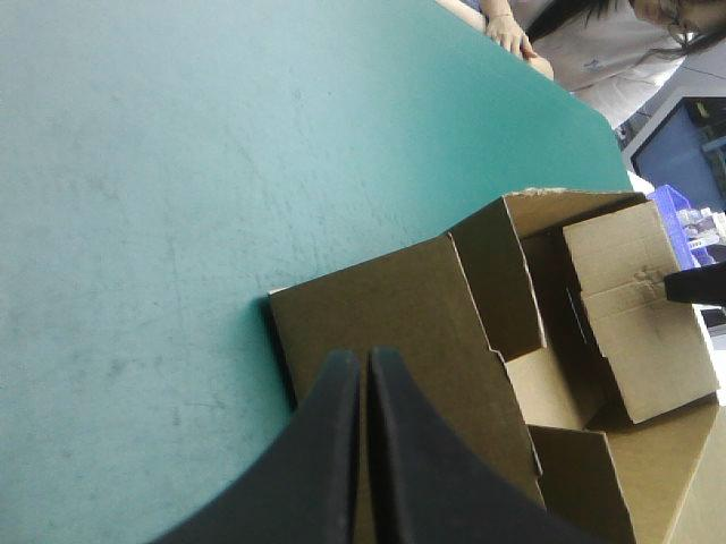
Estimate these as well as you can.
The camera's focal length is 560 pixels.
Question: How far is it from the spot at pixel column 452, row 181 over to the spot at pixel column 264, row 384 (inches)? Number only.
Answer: 11.2

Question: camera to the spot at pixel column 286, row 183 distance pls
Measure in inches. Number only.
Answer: 13.7

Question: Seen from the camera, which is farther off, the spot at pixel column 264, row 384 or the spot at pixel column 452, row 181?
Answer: spot at pixel column 452, row 181

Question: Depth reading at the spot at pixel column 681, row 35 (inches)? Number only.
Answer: 44.0

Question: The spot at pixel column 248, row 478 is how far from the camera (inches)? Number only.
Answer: 2.8

